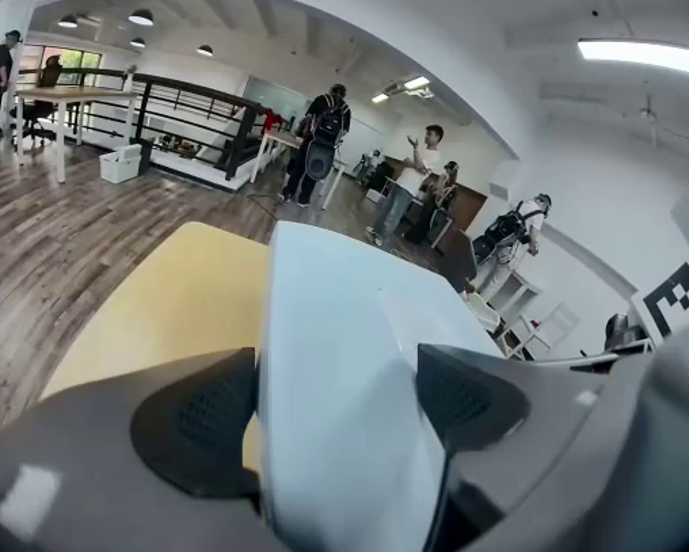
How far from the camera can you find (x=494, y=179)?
109.97 inches

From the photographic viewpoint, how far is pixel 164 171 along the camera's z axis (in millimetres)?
1711

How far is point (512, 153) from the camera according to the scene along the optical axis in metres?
2.363

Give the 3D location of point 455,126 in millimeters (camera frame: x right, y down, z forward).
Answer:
(3008, -3900, 4216)

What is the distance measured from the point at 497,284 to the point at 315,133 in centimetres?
281.6

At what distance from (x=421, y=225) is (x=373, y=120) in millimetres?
4626

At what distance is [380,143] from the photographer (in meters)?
6.022

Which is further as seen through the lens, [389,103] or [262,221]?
[389,103]

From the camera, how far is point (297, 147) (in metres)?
2.369

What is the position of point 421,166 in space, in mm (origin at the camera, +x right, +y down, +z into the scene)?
(989, -1379, 2282)

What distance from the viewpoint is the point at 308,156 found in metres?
2.076

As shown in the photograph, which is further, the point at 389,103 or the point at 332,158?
the point at 389,103

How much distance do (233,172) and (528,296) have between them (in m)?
4.311

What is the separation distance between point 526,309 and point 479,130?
4025mm

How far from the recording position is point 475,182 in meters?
3.568

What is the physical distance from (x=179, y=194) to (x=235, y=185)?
2.231 ft

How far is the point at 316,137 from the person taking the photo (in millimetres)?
1971

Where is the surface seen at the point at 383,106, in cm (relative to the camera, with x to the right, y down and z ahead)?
(132.3, -555.2, 534.1)

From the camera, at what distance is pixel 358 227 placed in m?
3.180

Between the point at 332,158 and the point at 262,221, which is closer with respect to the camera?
the point at 262,221

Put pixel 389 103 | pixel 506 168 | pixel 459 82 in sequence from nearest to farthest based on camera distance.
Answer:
pixel 459 82, pixel 506 168, pixel 389 103

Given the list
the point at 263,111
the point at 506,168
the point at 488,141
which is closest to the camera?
the point at 263,111

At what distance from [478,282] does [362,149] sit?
586.0 cm
